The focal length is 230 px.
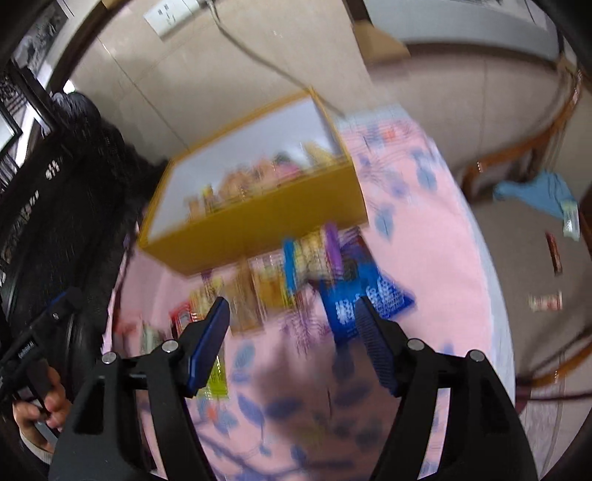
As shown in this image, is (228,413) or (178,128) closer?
(228,413)

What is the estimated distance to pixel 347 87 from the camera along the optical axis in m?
0.395

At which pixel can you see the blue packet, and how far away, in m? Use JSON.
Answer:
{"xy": [346, 297], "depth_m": 0.236}

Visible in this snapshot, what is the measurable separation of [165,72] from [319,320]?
1.844ft

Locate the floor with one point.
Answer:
(523, 262)

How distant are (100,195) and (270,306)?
1.810ft

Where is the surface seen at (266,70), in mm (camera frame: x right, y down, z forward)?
(-56, -348, 365)

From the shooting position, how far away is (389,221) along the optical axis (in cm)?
28.7

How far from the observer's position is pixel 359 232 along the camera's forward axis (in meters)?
0.279

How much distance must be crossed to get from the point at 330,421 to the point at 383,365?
0.192 m

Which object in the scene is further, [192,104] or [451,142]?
[451,142]

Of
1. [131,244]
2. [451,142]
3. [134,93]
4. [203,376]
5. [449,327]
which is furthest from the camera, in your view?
[131,244]

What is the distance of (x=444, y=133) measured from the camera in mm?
457

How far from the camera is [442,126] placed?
44.2 centimetres

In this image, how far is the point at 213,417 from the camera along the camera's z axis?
0.768ft

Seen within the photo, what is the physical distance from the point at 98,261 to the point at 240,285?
0.420 m

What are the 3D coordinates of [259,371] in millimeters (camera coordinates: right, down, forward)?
(-44, 163, 252)

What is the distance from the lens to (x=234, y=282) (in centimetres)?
29.4

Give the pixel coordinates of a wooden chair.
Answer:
(518, 159)

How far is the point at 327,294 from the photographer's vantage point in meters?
0.250
